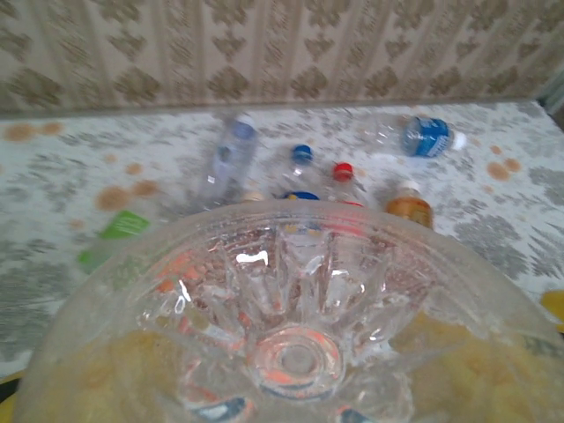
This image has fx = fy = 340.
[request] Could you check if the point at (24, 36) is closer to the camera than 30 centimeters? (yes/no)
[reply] no
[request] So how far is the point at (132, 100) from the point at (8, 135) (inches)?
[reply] 7.0 inches
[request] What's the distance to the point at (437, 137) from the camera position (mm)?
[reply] 526 millimeters
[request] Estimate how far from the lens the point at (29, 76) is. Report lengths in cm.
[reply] 48.4 centimeters
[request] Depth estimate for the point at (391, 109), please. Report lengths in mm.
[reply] 640 millimeters
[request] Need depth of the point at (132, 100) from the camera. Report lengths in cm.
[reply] 55.3 centimeters
